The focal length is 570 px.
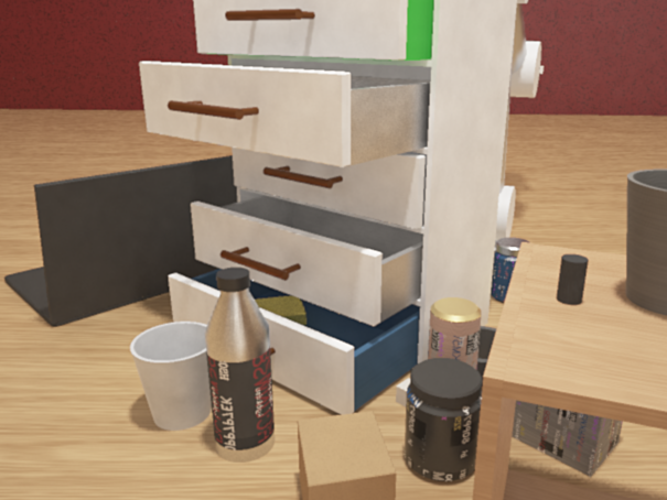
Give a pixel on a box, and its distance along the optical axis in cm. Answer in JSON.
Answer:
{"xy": [345, 469], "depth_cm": 46.7}

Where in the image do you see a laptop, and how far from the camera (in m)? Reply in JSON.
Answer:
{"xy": [118, 237], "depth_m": 0.850}

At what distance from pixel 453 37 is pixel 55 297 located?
63.6 centimetres

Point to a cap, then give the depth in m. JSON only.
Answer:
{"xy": [571, 279], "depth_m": 0.347}

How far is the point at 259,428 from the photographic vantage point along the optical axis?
0.57 m

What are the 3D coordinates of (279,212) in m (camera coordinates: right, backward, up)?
(-0.084, -0.910, 0.060)

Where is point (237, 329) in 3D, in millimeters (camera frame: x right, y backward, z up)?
(-87, -529, -73)

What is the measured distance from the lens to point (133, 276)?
90.0 cm

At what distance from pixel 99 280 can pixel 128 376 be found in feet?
0.65

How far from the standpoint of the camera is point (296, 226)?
93.6cm

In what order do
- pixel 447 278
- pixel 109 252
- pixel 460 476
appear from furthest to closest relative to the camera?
pixel 109 252 > pixel 447 278 > pixel 460 476

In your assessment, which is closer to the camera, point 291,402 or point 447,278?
point 291,402

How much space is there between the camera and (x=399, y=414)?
63.9cm

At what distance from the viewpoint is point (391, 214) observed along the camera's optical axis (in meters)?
0.66

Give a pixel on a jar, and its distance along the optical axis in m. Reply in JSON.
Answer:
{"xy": [442, 419], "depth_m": 0.510}

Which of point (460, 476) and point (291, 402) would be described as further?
point (291, 402)

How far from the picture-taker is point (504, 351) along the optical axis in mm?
300

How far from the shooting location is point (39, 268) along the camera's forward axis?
103.7 centimetres

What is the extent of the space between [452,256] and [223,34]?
0.39m

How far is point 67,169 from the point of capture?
6.133 feet

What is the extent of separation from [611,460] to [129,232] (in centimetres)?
69.2
